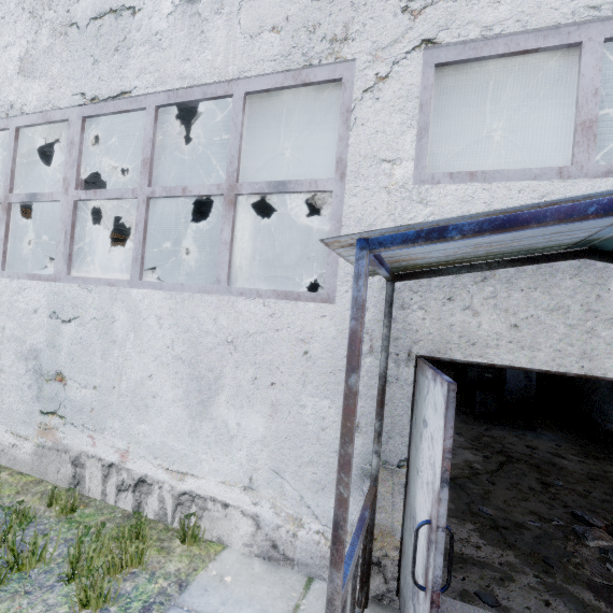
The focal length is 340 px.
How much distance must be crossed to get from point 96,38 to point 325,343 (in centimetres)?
527

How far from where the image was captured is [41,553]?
323 centimetres

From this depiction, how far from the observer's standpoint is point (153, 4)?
441 cm

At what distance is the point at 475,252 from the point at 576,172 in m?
1.28

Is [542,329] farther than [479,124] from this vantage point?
No

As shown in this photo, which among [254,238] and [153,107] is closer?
[153,107]

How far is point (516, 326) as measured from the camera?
2.90 m

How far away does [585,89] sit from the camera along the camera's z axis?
112 inches

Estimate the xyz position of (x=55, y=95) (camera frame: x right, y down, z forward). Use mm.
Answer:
(-3632, -3058, 4963)

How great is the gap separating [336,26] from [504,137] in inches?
245

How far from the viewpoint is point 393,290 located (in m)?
3.14

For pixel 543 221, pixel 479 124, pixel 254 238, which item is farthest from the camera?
pixel 254 238

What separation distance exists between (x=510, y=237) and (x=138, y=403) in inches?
167

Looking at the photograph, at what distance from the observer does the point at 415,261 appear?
8.83 feet

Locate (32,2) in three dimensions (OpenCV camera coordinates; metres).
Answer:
(-4.17, -4.63, 5.22)

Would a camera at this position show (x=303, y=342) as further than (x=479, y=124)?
No

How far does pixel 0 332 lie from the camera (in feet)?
16.9

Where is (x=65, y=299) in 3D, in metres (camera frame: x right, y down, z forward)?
(-3.31, -0.10, 4.73)

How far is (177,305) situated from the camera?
4087 mm

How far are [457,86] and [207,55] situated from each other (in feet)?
15.5

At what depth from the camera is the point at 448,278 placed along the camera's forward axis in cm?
310

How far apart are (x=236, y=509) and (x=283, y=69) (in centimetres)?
480

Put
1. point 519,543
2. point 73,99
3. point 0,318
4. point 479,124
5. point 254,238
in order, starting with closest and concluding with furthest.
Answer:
point 519,543 → point 73,99 → point 0,318 → point 479,124 → point 254,238
